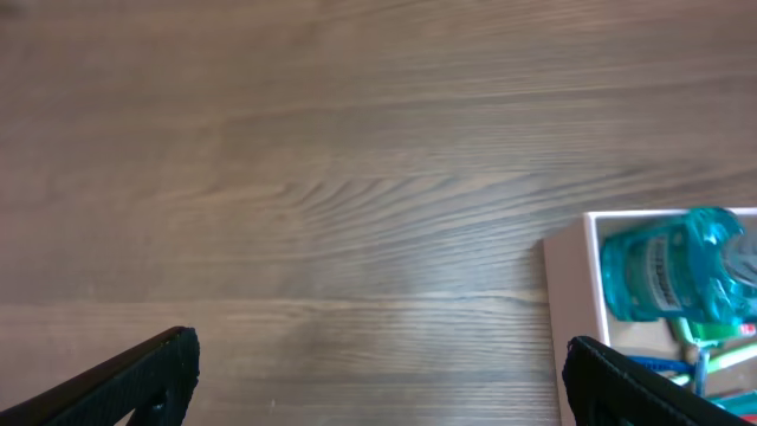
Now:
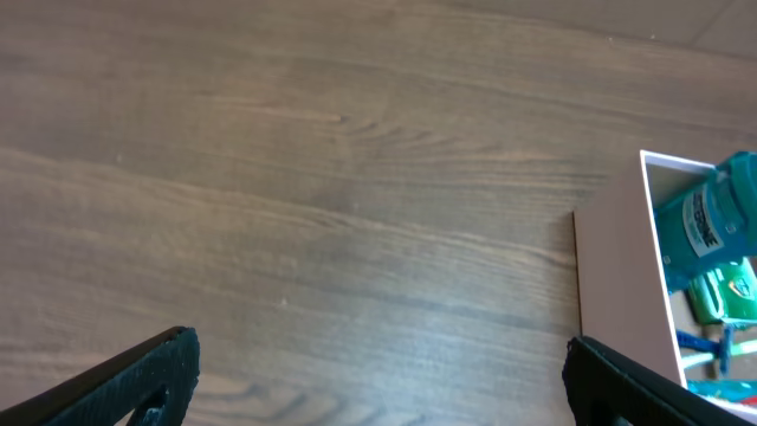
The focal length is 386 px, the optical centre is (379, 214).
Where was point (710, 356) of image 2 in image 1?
[686, 379]
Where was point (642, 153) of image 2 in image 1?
[591, 214]
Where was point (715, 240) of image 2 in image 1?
[674, 299]
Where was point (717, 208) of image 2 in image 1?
[674, 269]
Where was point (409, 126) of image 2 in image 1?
[357, 176]
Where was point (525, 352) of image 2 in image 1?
[501, 404]
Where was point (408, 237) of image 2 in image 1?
[375, 309]
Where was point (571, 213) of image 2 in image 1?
[541, 241]
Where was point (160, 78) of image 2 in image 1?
[99, 186]
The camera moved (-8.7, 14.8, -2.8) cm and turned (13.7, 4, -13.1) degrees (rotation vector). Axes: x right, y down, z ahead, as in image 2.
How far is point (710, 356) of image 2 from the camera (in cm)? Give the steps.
Match in image 1: (686, 379)
Lens distortion: small
With the camera's turn undone = (686, 379) rotated by (-13.7, -4, 13.1) degrees = (630, 565)
Disparity in y = 565 - 356 = 209 px
Pixels from centre = 565 - 214 = 351 px
Depth = (focal length · move down - pixels from centre · move ahead) / disparity = (386 · 14.8 - 351 · (-2.8)) / 209 = (5712.8 - (-982.8)) / 209 = 6695.6 / 209 = 32.0 cm
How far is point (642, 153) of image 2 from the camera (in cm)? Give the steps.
Match in image 1: (591, 214)
Lens distortion: small
With the camera's turn undone = (591, 214) rotated by (-13.7, -4, 13.1) degrees = (549, 352)
Disparity in y = 352 - 153 = 199 px
Pixels from centre = 352 - 214 = 138 px
Depth = (focal length · move down - pixels from centre · move ahead) / disparity = (386 · 14.8 - 138 · (-2.8)) / 199 = (5712.8 - (-386.4)) / 199 = 6099.2 / 199 = 30.6 cm
